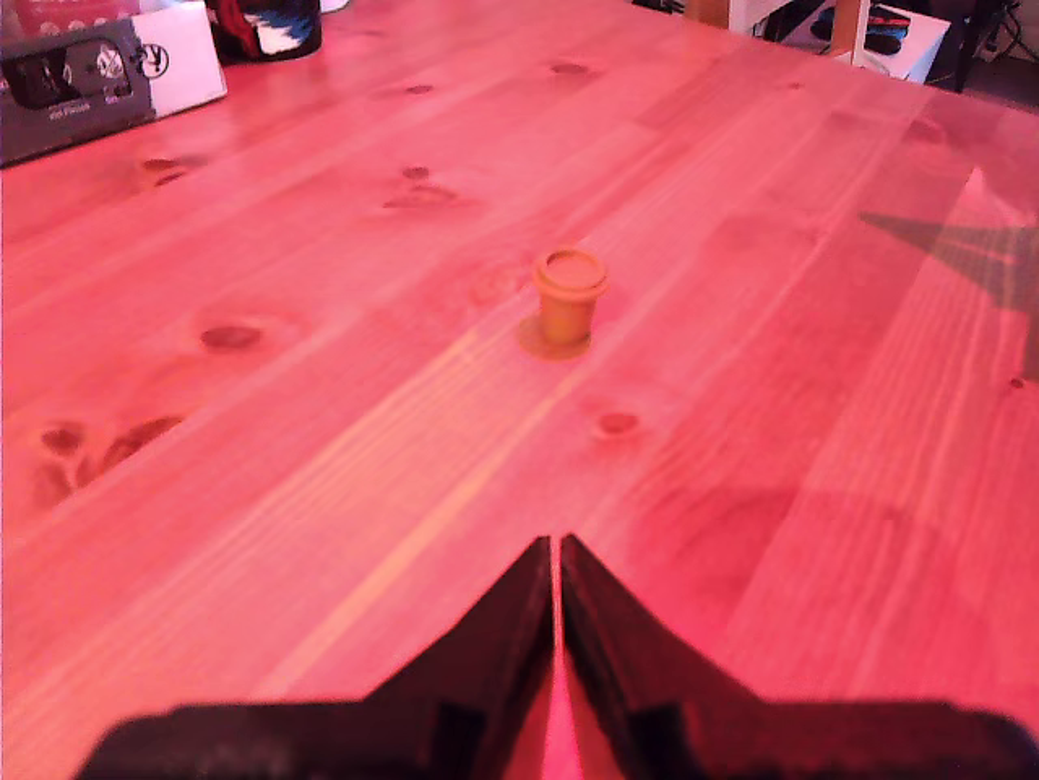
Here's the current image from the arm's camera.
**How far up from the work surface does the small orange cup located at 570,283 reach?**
Approx. 1.2 inches

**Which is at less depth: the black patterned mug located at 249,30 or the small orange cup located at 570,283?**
The small orange cup

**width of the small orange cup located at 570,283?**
Approx. 0.9 inches

